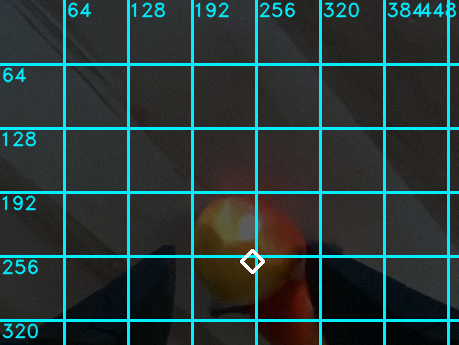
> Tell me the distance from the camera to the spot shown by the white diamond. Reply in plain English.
That's 0.093 m.
